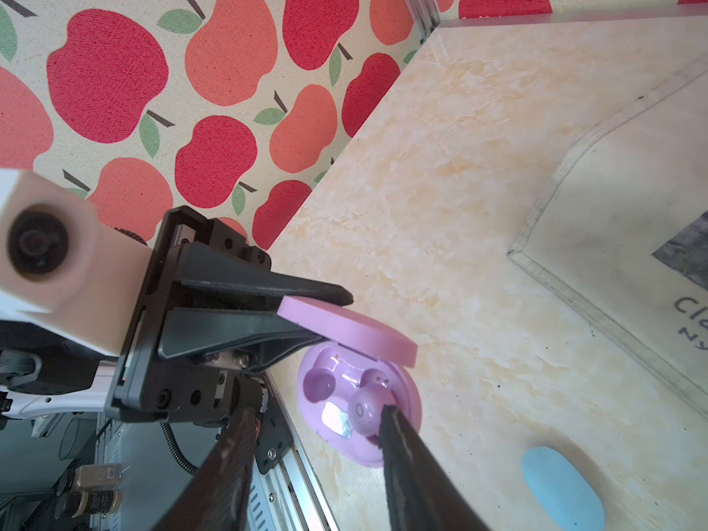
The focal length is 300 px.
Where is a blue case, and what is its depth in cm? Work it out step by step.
Pixel: (561, 487)
Edges: (542, 507), (582, 476)
Size in pixels = sqrt((582 - 542)^2 + (507 - 476)^2) = 51 px
Physical size ≈ 4.0 cm
Distance from the camera = focal length * physical size / size in pixels = 300 * 4.0 / 51 = 23.5 cm
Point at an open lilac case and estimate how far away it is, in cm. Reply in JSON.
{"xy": [313, 403], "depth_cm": 12.9}
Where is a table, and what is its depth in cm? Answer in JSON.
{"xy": [439, 206], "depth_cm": 45.7}
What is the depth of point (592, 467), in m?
0.259
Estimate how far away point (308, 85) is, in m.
0.626
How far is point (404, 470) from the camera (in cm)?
6.9
